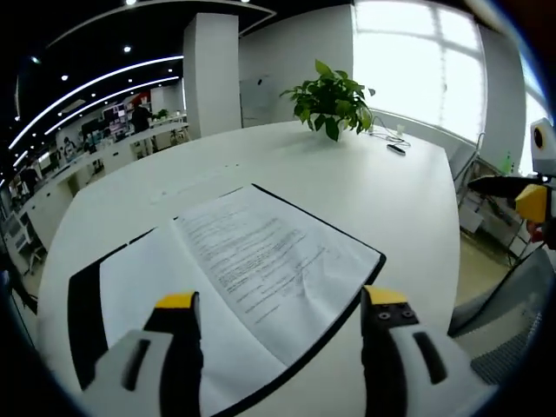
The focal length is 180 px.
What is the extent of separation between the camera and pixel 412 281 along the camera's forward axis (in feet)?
0.621

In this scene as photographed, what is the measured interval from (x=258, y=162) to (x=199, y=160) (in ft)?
0.761

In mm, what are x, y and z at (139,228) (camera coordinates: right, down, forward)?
(-281, 41, 285)

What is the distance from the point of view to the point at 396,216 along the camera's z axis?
308 mm

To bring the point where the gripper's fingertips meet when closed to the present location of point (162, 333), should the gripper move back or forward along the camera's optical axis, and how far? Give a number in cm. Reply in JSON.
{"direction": "back", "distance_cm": 6.2}

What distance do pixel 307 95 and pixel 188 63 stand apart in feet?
8.448

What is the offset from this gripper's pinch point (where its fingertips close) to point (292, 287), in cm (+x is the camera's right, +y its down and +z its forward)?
(1.0, 2.9, 7.3)

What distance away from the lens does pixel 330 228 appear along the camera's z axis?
271 millimetres

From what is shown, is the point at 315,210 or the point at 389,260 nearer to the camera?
the point at 389,260

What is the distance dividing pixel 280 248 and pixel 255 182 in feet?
0.737

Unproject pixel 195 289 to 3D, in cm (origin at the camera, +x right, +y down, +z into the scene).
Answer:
(-10.0, 9.6, 18.4)

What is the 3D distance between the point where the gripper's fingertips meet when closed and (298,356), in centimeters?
7.7

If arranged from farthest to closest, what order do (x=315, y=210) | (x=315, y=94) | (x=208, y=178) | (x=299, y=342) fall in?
(x=315, y=94) → (x=208, y=178) → (x=315, y=210) → (x=299, y=342)

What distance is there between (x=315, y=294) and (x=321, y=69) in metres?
0.881

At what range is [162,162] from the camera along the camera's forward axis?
0.614 m

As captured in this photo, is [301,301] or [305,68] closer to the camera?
[301,301]

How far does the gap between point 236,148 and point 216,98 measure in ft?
7.375

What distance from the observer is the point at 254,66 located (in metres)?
2.699

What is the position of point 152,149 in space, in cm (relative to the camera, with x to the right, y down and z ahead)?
(-310.0, -142.7, 349.1)

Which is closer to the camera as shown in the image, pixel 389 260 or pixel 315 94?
pixel 389 260

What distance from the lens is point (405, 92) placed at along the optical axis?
1409 mm

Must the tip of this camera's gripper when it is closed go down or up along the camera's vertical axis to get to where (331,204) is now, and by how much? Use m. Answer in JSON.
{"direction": "up", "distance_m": 0.066}

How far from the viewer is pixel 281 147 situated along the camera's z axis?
0.673 metres

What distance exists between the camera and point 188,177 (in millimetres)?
467

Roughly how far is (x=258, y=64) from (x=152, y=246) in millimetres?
3665

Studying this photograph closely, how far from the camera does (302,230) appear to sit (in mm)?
267

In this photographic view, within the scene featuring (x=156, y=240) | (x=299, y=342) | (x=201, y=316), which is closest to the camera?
(x=299, y=342)
